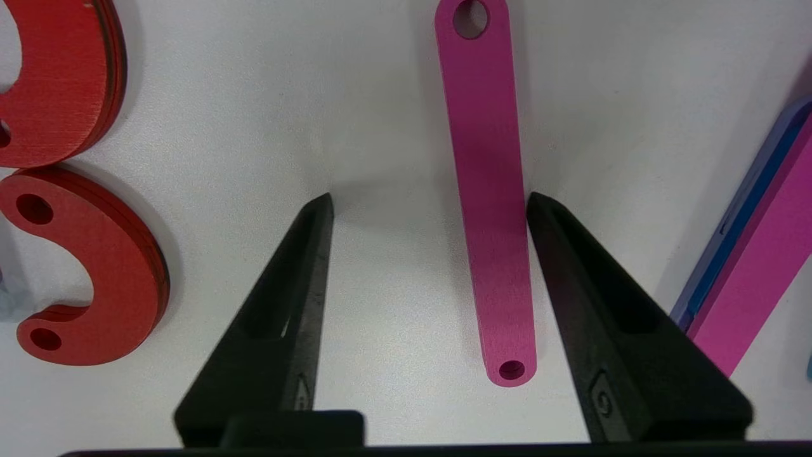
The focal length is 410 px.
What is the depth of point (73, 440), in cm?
16.8
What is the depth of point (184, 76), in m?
0.109
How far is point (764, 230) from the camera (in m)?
0.119
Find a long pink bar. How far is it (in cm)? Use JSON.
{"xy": [474, 59], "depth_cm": 10.2}
